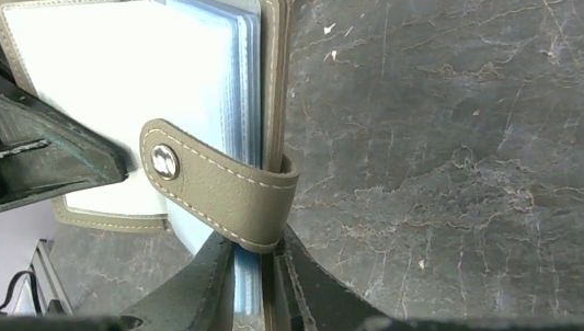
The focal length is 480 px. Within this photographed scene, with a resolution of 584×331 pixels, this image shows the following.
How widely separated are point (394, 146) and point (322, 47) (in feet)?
0.361

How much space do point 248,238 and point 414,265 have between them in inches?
5.32

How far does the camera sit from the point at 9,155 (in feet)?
0.635

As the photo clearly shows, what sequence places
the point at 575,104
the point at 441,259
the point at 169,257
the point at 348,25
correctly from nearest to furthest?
the point at 575,104
the point at 441,259
the point at 348,25
the point at 169,257

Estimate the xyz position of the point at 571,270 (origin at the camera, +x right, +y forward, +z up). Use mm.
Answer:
(102, 179, -38)

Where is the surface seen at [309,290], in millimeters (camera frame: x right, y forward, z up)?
(3, 90, -24)

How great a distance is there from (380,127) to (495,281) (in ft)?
0.348

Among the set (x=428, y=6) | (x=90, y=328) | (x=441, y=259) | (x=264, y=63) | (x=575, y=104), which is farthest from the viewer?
(x=428, y=6)

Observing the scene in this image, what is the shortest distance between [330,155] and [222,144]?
0.181 meters

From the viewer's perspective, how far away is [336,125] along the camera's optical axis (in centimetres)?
30.1

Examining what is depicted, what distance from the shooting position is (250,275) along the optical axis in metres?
0.129

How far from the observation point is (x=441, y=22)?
0.263 metres

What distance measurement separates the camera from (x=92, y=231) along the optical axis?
1.927 feet

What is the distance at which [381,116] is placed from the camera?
27.4 centimetres

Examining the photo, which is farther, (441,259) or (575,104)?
(441,259)

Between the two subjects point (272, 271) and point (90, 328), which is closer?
point (90, 328)

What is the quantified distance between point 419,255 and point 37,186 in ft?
0.583

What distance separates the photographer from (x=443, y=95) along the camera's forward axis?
247mm

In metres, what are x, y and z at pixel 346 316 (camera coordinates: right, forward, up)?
(0.009, 0.077, -0.025)

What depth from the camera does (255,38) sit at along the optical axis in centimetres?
11.1

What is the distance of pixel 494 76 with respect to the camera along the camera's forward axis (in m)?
0.229

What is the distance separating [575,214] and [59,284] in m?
0.634

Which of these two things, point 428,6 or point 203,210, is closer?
point 203,210
